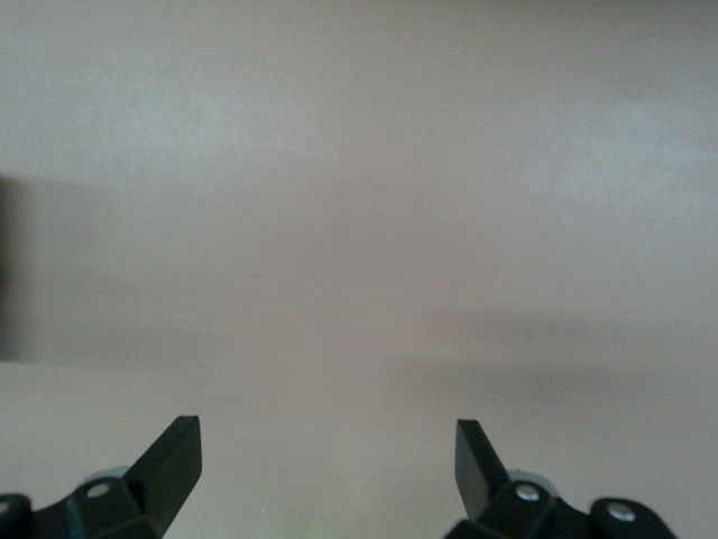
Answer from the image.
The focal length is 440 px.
Operator: what depth is the surface at x=189, y=349 at
In millimetres, please.
Robot: In this image, the depth of the surface at x=189, y=349 is roughly 596 mm.
Operator: The surface at x=470, y=55: less than 840 mm from camera? (Y/N)
Robot: Y
Operator: How far would I have to move to get from the surface at x=470, y=55 to the surface at x=390, y=341 in a straight line in millimetres?
Robot: Taking depth into account, the surface at x=470, y=55 and the surface at x=390, y=341 are 379 mm apart.
Operator: depth from camera for the surface at x=491, y=323
In millimetres, please.
Robot: The camera is separated from the surface at x=491, y=323 by 586 mm.
Operator: Could you estimate how far the surface at x=600, y=312 is from the camera in millimetres?
Robot: Judging by eye, the surface at x=600, y=312 is 582 mm from the camera.
Operator: The surface at x=189, y=349 is how far from the surface at x=600, y=312 in millimetres?
Robot: The 3D distance between the surface at x=600, y=312 and the surface at x=189, y=349 comes to 563 mm.
Operator: camera to the surface at x=163, y=252 distance pls
In millimetres, please.
Robot: Along the camera's viewing axis, the surface at x=163, y=252 is 575 mm out.
Operator: Range to the surface at x=390, y=341 in millimetres?
Robot: The estimated depth of the surface at x=390, y=341 from the camera is 591 mm.
